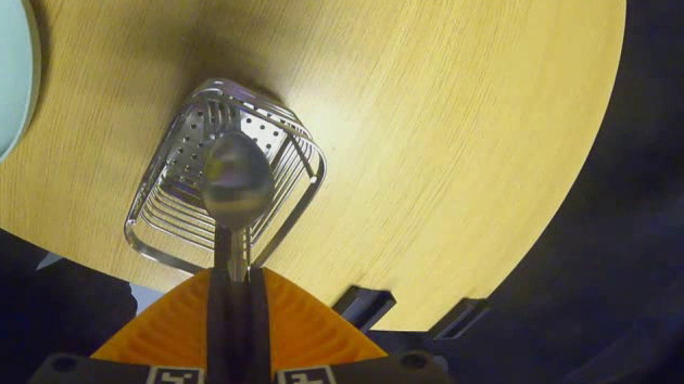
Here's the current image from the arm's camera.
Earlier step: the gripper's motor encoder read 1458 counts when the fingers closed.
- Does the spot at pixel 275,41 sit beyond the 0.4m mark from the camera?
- no
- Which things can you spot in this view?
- Spoon, wire basket, wooden table, pale green-blue dish, orange gripper fingers
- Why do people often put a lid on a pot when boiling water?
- A lid keeps heat in, so the water boils faster.
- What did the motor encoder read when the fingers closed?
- The encoder read 1458 counts.
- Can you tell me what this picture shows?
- A gripper with orange fingers holds a metal spoon over a shiny wire basket on a light wooden table with a curved edge.
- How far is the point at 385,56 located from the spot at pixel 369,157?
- 0.09m
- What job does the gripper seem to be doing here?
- Moving a spoon at a metal basket
